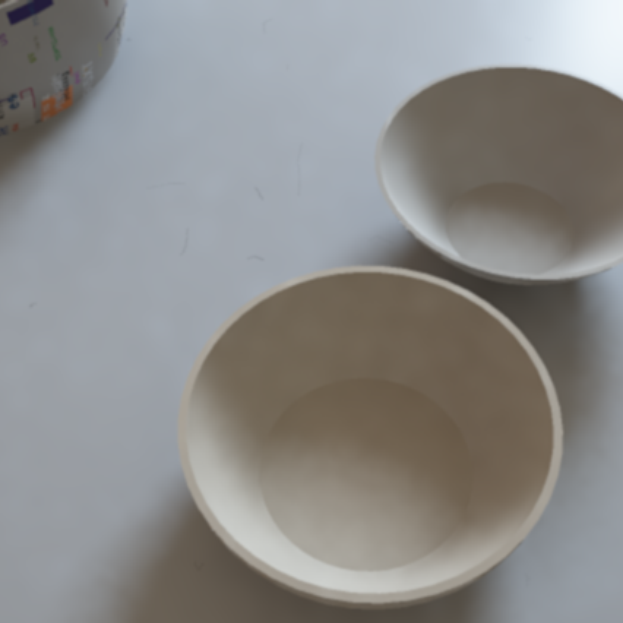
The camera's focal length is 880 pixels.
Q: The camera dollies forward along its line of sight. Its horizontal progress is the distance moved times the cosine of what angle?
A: 54°
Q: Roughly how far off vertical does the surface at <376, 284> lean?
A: 10°
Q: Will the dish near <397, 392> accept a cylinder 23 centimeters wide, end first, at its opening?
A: no
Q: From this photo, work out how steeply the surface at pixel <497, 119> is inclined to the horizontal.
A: 52°
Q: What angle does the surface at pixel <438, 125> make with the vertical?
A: 37°
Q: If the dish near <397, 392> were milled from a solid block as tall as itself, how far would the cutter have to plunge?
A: 4 centimeters
